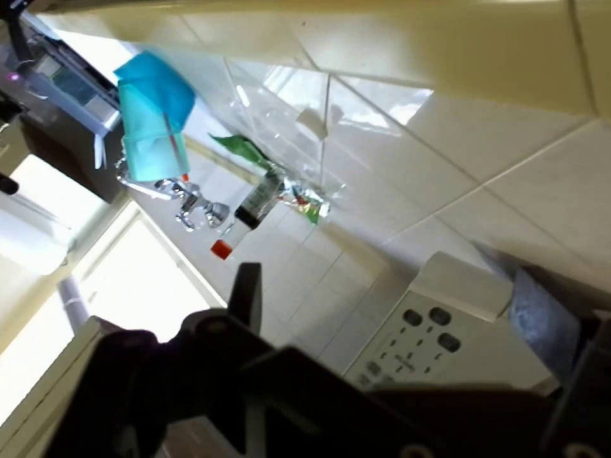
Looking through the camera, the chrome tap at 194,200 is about 117 cm away.
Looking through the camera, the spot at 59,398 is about 62 cm away.
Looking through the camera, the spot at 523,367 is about 26 cm away.
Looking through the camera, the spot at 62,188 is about 159 cm away.
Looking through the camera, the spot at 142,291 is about 137 cm away.
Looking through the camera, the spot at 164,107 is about 65 cm away.
